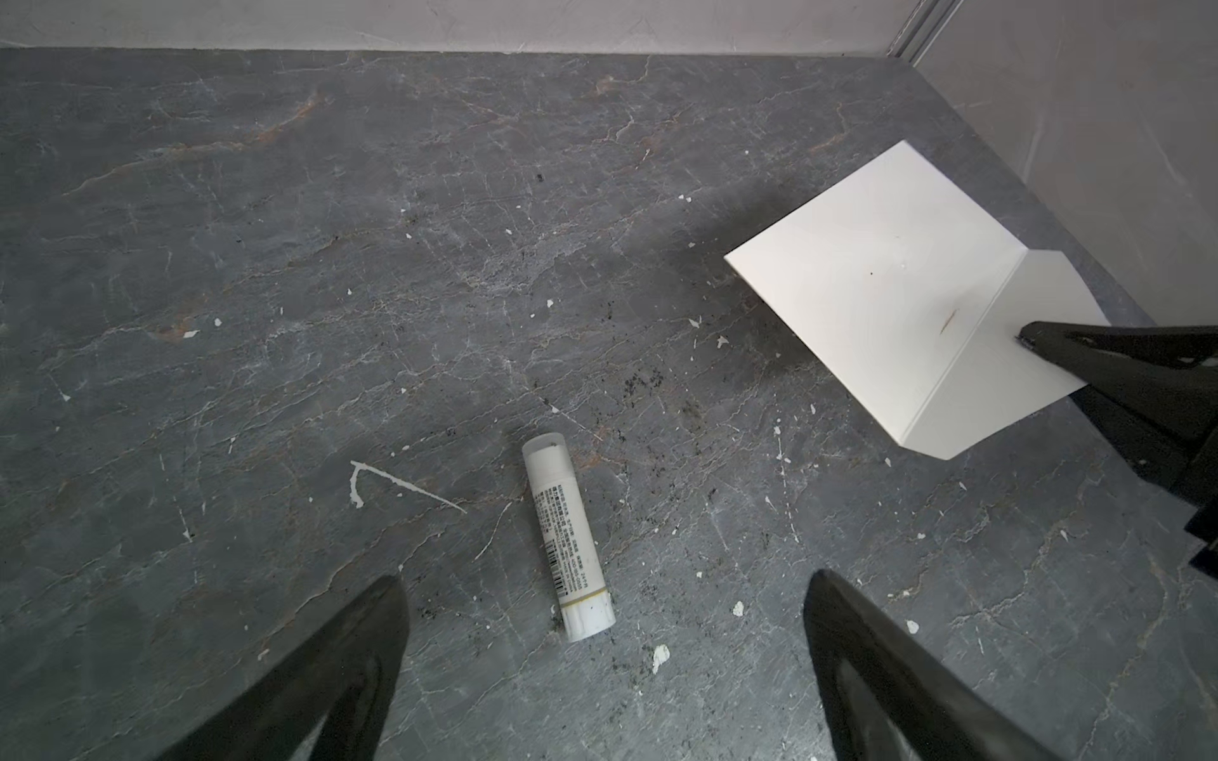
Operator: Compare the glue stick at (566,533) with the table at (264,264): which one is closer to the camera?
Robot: the glue stick
